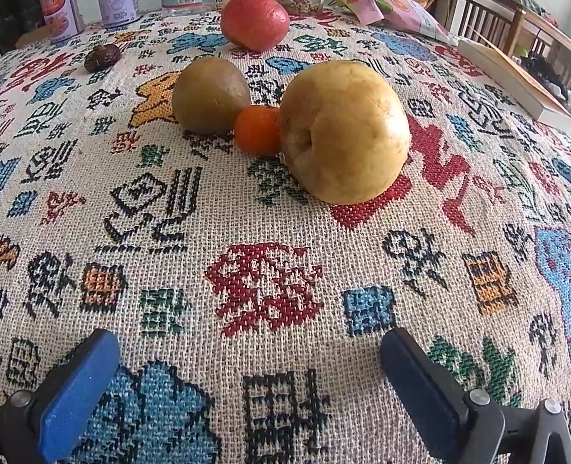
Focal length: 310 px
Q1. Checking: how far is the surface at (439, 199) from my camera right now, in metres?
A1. 0.163

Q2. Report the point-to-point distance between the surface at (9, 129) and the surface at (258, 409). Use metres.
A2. 0.306

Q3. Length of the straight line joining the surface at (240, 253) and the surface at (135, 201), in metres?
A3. 0.063

